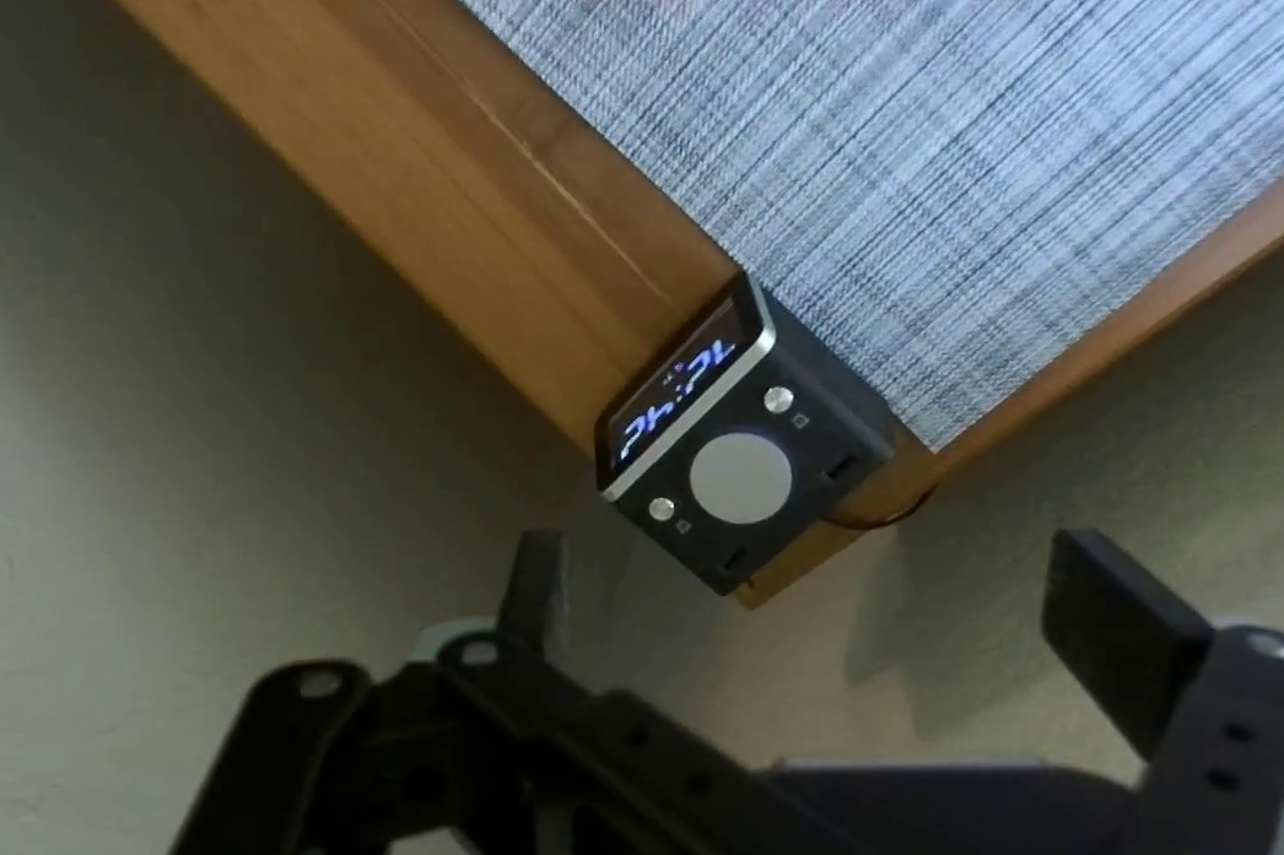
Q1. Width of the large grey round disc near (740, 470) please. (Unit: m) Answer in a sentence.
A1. The width of the large grey round disc near (740, 470) is 0.038 metres.

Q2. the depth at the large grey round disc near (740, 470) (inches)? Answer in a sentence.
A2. Seen from the camera, the large grey round disc near (740, 470) lies at a depth of 13.5 inches.

